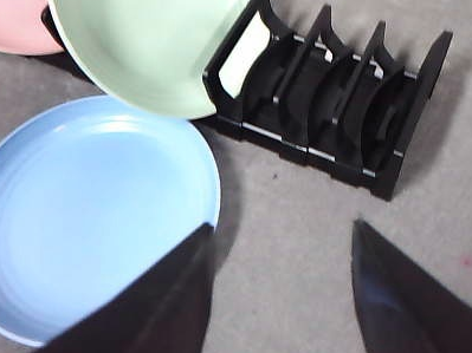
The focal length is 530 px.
Question: A puck slides from the blue plate seen at 83,213 horizontally toward the left border of the image. Will it go over the image's central vertical line?
Answer: no

Question: If the image centre were the origin and the x-axis pointed right, would the blue plate seen at 83,213's x value be positive or negative?
Answer: negative

